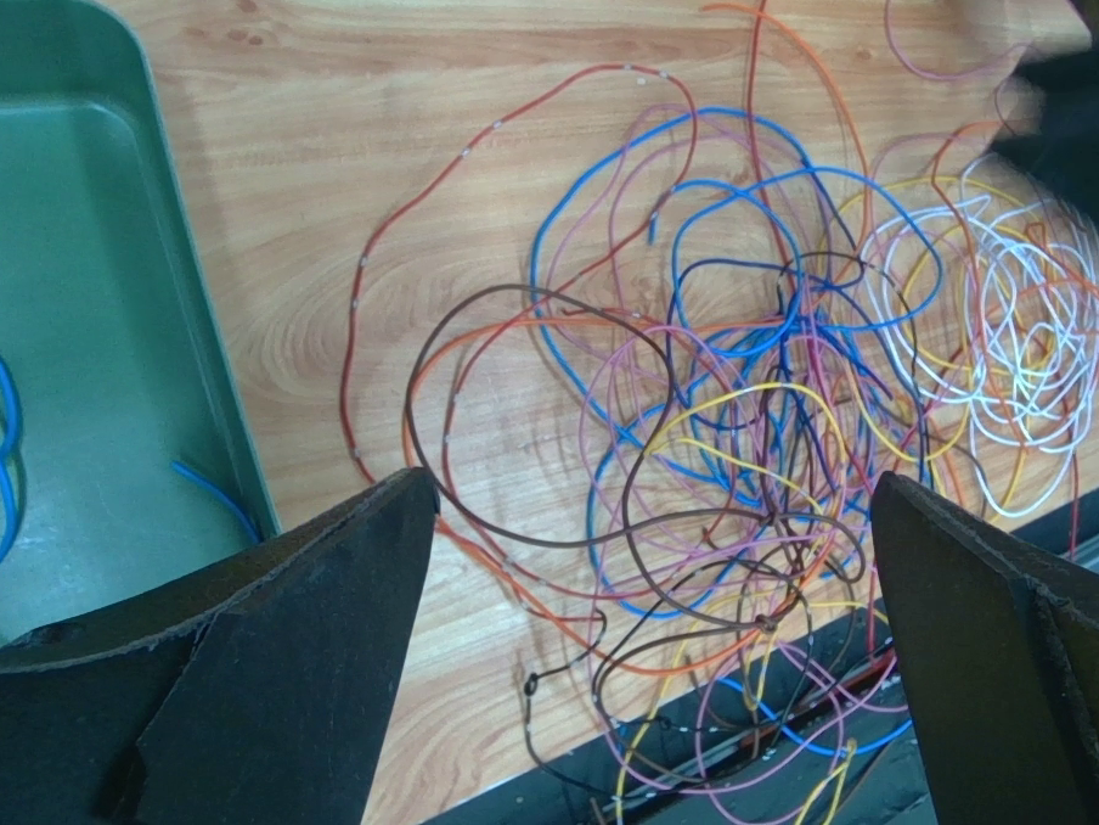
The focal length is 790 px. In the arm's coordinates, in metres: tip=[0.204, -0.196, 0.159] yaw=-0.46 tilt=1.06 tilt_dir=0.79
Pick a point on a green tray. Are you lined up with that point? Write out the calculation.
Green tray: pixel (26, 208)
Going straight down, the gripper lands at: (443, 482)
Error right in the image ≈ -0.124 m
Error up in the image ≈ 0.077 m
Image right, in the arm's axes = (cos(yaw), sin(yaw)) = (cos(-0.46), sin(-0.46)) = (0.896, -0.444)
Image up, in the arm's axes = (-sin(yaw), cos(yaw)) = (0.444, 0.896)
Move = error right × image right + error up × image up = -0.124 × (0.896, -0.444) + 0.077 × (0.444, 0.896) = (-0.077, 0.124) m
Goal = tip + move = (0.204, -0.196) + (-0.077, 0.124) = (0.127, -0.072) m
Length of the move = √((-0.077)² + 0.124²) = 0.146 m
Lined up (within 0.02 m)? 0.146 ≥ 0.02, so no
